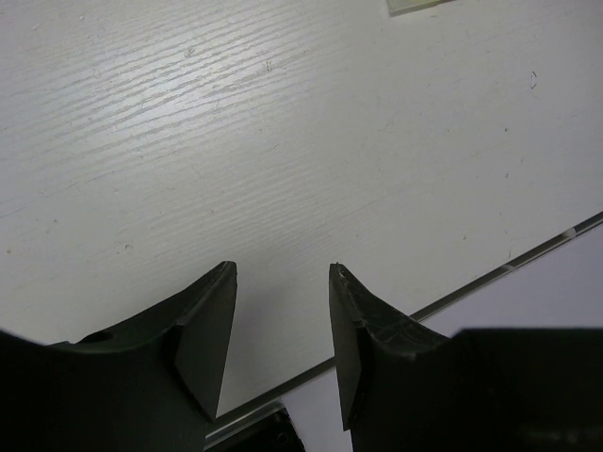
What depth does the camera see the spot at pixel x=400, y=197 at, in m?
0.267 metres.
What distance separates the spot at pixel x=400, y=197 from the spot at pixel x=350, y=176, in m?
0.042 metres.
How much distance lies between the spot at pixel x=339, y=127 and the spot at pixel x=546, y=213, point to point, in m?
0.194 metres.
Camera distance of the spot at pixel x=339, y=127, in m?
0.249 metres.
